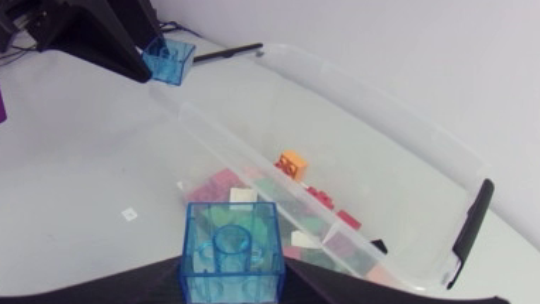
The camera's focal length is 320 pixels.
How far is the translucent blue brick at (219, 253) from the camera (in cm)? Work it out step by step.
Physical size ≈ 3.2 cm
Edges: (183, 253), (280, 253)
Size in pixels = 280 - 183 = 97 px
Distance from the camera = focal length * physical size / size in pixels = 320 * 3.2 / 97 = 10.6 cm
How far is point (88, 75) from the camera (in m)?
0.65
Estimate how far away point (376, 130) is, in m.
0.31
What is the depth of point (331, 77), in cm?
32.8
